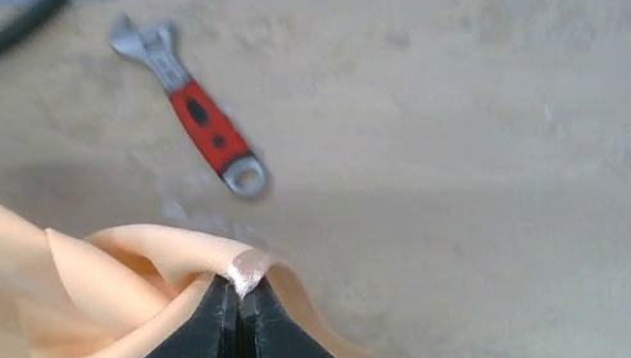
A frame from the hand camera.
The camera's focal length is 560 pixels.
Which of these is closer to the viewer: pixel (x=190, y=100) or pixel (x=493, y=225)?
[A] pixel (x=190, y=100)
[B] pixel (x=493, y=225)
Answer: B
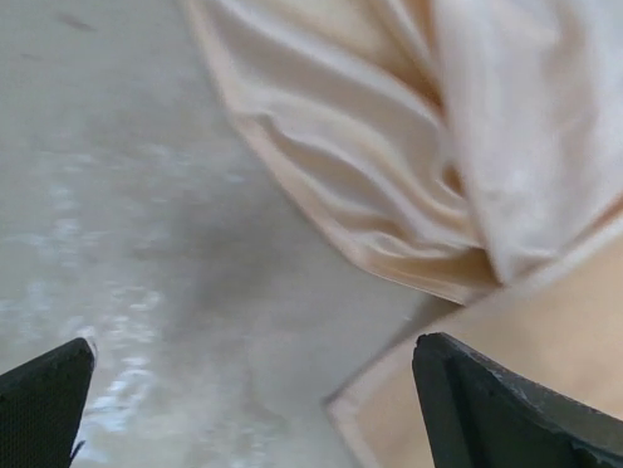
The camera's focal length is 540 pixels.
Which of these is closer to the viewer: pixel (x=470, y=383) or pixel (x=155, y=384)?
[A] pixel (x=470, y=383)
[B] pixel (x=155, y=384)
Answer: A
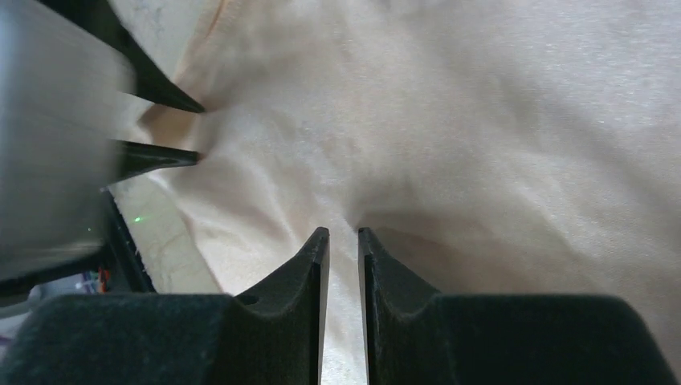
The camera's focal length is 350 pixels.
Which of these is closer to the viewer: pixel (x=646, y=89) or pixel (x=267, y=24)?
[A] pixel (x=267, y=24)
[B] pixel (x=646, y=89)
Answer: B
